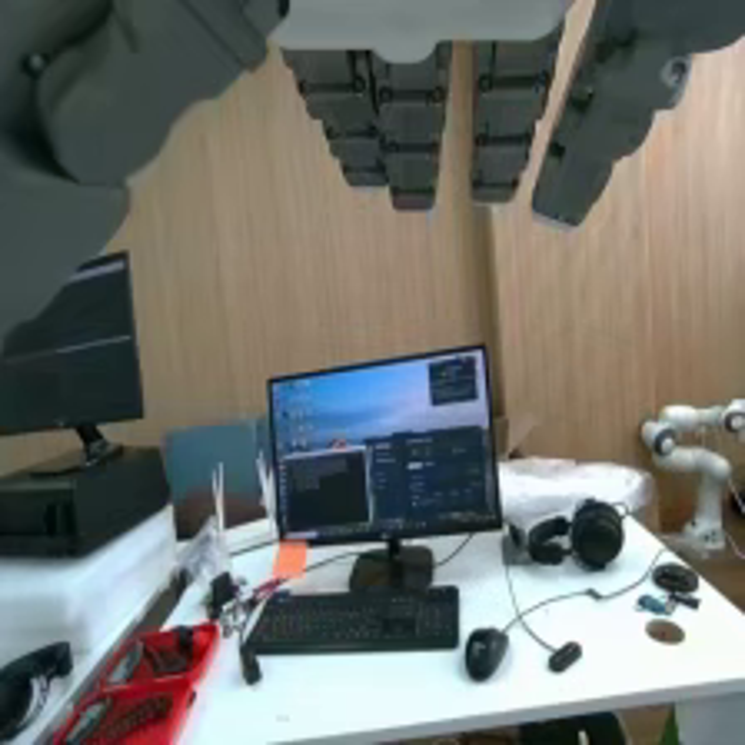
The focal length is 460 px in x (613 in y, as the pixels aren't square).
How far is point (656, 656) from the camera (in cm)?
76.3
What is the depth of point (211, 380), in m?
2.877
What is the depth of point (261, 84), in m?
2.769
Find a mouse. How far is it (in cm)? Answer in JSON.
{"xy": [487, 653], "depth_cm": 78.8}
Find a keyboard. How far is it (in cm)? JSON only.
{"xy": [354, 620], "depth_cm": 95.7}
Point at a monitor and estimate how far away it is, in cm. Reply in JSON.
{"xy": [387, 447], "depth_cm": 109.6}
